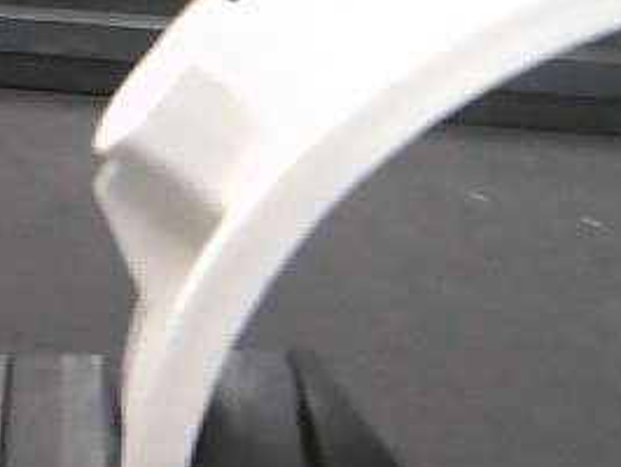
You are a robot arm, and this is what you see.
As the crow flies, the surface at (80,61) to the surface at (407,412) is 57cm.
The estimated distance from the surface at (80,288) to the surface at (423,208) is 32cm.
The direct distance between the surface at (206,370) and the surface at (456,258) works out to 85cm.
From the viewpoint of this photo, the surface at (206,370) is 9cm away.
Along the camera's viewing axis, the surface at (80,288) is 81cm out.
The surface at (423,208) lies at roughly 99cm from the camera.
